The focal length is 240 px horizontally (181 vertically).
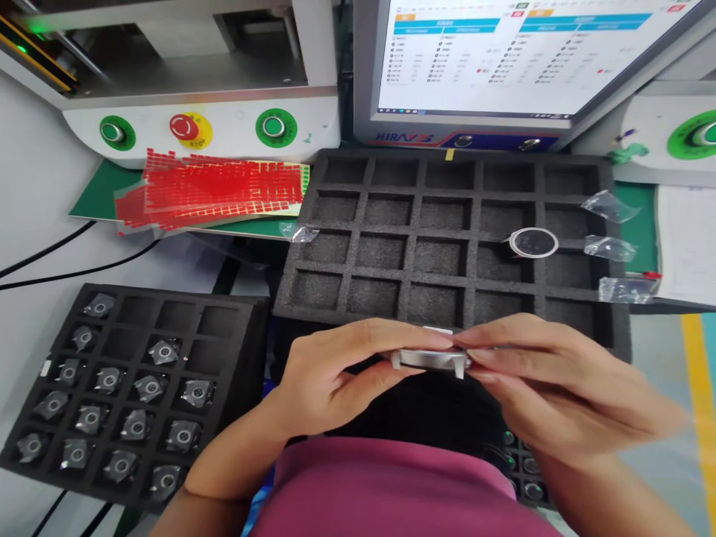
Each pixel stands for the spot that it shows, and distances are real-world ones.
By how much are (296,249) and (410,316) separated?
0.17 metres

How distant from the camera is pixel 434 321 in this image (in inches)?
11.23

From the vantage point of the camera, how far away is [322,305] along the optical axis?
0.937 feet

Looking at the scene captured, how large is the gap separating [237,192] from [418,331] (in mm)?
338

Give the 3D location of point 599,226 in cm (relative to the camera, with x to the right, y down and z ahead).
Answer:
(27.9, -6.5, 32.3)

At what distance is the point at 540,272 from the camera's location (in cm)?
28.3

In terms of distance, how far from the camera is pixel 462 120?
0.31m

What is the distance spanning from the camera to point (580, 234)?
1.047ft

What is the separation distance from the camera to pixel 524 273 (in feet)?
0.99

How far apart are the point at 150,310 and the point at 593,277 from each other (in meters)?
0.60

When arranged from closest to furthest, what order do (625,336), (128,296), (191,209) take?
(625,336) < (191,209) < (128,296)

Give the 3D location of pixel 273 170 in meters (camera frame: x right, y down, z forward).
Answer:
(-0.124, -0.187, 0.331)

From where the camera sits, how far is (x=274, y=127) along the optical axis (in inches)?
12.00

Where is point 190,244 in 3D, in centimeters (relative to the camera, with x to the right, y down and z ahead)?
(-53.1, -9.9, 68.7)

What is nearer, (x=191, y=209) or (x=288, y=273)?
(x=288, y=273)

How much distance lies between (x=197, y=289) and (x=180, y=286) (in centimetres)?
7.2

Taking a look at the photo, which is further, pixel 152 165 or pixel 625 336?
pixel 152 165

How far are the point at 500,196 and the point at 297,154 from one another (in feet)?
0.89

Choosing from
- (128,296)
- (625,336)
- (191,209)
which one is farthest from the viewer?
(128,296)

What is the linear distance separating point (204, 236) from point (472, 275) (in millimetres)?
638

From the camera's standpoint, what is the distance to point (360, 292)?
29.0 centimetres

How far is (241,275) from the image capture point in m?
0.97
